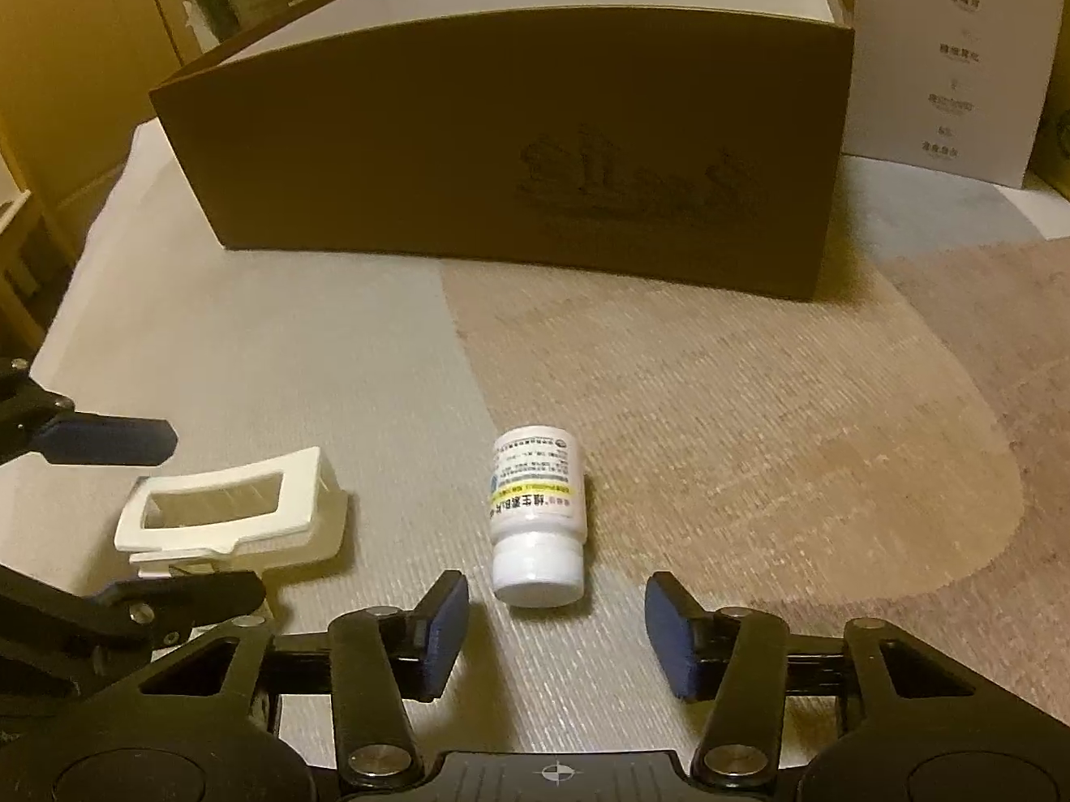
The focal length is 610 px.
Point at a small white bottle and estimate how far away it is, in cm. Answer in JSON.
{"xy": [538, 481], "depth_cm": 16.7}
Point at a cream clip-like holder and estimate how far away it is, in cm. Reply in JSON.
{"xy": [276, 510], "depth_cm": 17.1}
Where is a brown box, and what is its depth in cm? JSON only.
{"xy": [623, 137], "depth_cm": 20.1}
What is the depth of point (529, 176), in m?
0.228
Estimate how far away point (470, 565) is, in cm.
18.2
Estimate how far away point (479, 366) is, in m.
0.233
